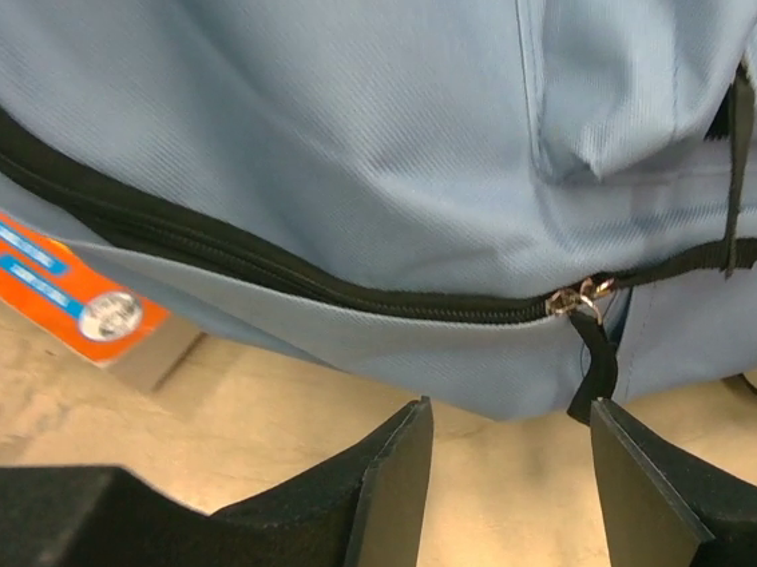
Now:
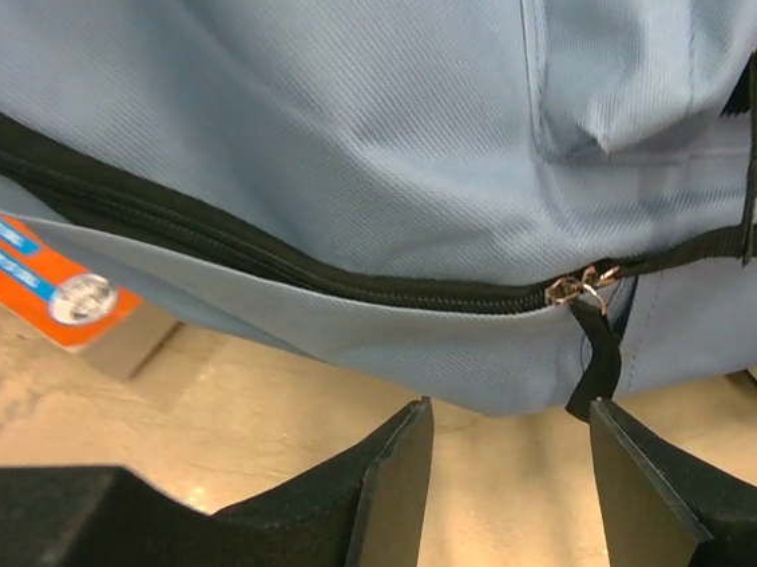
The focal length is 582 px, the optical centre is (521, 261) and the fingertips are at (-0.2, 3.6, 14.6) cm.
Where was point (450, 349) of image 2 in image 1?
[459, 359]
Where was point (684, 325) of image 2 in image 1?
[677, 332]
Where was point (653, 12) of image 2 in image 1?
[640, 49]
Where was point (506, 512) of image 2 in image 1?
[513, 515]
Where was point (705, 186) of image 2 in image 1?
[693, 203]
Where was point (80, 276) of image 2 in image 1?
[107, 294]
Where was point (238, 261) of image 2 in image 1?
[264, 278]
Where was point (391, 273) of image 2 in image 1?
[403, 288]
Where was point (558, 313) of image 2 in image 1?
[558, 323]
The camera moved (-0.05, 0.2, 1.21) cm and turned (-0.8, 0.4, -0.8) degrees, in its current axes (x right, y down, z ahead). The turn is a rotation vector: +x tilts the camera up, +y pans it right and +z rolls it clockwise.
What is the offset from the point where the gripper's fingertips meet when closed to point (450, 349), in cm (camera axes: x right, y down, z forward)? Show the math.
In image 1: (459, 359)
Lens distortion: small
With the camera's turn undone = (459, 359) rotated by (0.8, -0.4, 0.8) degrees = (454, 350)
Disparity in x = 454 - 450 = 4 px, too small to triangulate
Estimated depth ~ 15.6 cm
Right of the camera = (x - centre x) * depth / focal length = (450 - 521) * 15.6 / 582 = -1.9 cm
Down from the camera = (y - centre y) * depth / focal length = (349 - 261) * 15.6 / 582 = 2.4 cm
From the fingertips = (right, down, depth) - fingertips = (-1.9, 2.4, 15.6) - (-0.2, 3.6, 14.6) = (-1.7, -1.2, 1.0) cm
Is that point where the fingertips would close? no
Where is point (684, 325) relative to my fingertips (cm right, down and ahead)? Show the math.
In image 1: (677, 332)
Lens distortion: small, but there's too little parallax to triangulate reliably
Estimated depth ~ 18.5 cm
Right of the camera = (x - centre x) * depth / focal length = (684 - 521) * 18.5 / 582 = 5.2 cm
Down from the camera = (y - centre y) * depth / focal length = (325 - 261) * 18.5 / 582 = 2.0 cm
From the fingertips = (right, down, depth) - fingertips = (5.2, 2.0, 18.5) - (-0.2, 3.6, 14.6) = (5.4, -1.6, 3.9) cm
Is that point where the fingertips would close? no
